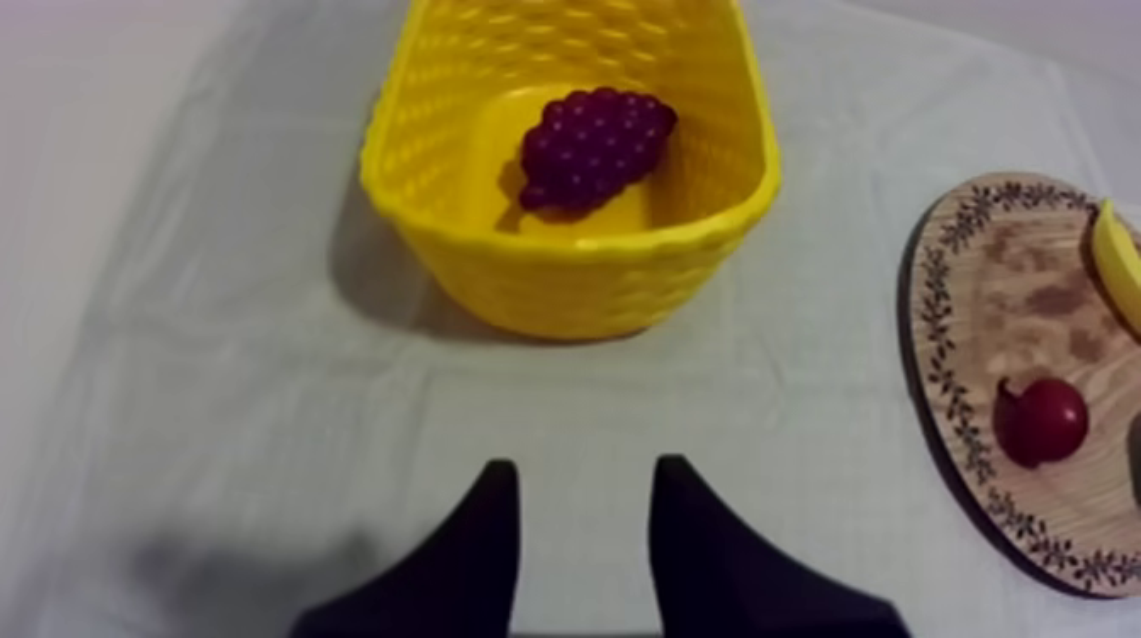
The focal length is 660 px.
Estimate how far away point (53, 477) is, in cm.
31.0
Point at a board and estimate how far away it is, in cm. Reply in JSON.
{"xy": [951, 340], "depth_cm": 34.6}
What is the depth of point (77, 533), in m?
0.294
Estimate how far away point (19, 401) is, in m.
0.333
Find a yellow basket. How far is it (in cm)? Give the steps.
Pixel: (561, 280)
Endpoints: (360, 170), (780, 170)
Size in the image = 780 - 360 = 420 px
Actual size ≈ 18.3 cm
Distance from the camera = focal length · actual size / size in the image = 660 · 18.3 / 420 = 28.8 cm
